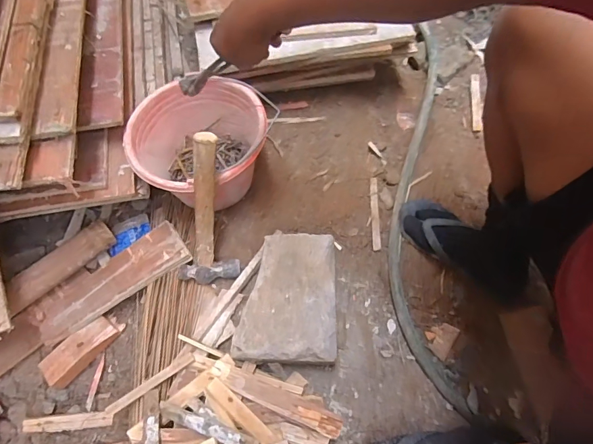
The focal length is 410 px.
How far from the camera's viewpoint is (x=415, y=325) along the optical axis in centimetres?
74.8

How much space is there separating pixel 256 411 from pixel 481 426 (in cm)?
37.0

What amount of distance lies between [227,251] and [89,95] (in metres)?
0.377

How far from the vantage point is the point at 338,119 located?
0.963 meters

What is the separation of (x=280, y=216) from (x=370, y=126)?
327 millimetres

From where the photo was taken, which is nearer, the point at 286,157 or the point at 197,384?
the point at 197,384

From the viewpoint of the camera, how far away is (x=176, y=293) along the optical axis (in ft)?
2.480

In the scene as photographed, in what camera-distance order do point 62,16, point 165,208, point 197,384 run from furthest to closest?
point 165,208
point 62,16
point 197,384

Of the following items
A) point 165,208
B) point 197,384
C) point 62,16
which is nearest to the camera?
point 197,384

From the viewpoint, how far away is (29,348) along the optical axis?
733 millimetres

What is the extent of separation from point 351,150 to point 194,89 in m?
0.444

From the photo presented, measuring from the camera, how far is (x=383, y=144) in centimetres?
95.4

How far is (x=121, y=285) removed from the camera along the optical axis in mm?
743

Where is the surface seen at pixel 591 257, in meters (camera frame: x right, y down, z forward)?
(0.262, 0.032, 0.372)

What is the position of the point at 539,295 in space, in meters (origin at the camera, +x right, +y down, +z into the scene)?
(0.438, 0.133, 0.747)

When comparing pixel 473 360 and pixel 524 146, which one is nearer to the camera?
pixel 524 146

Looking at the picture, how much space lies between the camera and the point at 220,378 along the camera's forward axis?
61.6cm

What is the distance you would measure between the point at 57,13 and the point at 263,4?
20.47 inches

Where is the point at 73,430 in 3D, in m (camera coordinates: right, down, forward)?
(-0.391, 0.366, 0.676)

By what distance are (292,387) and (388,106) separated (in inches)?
27.21

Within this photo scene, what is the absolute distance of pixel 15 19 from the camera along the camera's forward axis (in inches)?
24.61

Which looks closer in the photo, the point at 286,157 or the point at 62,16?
the point at 62,16

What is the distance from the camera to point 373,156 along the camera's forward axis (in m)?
0.927
